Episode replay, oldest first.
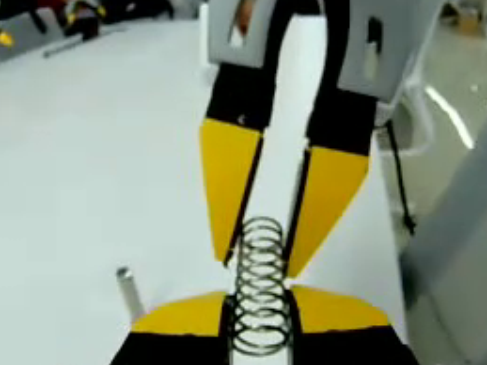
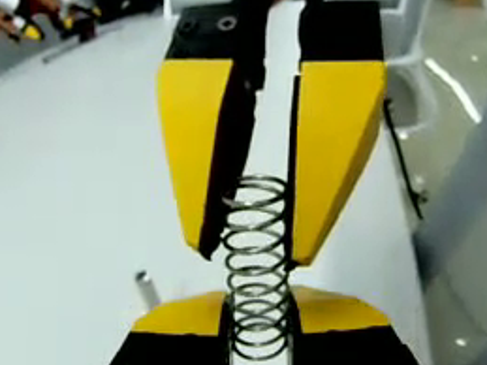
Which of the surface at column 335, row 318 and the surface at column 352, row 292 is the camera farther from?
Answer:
surface at column 352, row 292
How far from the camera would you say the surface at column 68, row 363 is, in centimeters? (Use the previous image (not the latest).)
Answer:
25.9
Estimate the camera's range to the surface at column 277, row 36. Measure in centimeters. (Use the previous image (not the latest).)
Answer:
14.3
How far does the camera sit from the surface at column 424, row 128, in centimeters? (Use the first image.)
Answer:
109.2
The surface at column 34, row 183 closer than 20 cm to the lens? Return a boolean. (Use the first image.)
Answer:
false
